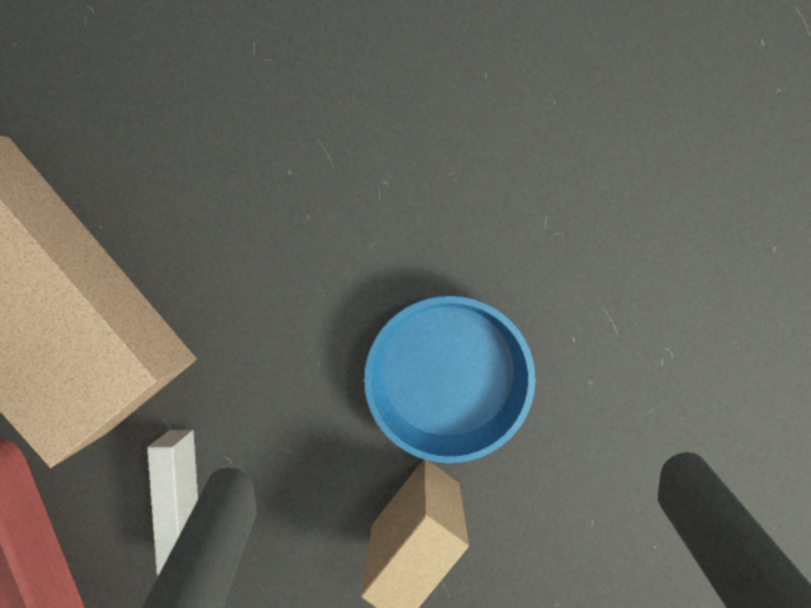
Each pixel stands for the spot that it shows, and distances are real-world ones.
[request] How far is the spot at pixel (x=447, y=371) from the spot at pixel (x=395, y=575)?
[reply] 4.6 inches.
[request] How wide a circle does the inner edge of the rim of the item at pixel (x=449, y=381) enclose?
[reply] 3.6 inches.
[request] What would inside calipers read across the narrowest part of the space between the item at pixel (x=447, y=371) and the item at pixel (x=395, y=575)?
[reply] 0.4 inches.
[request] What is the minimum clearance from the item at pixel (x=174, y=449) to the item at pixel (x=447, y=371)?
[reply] 4.6 inches.
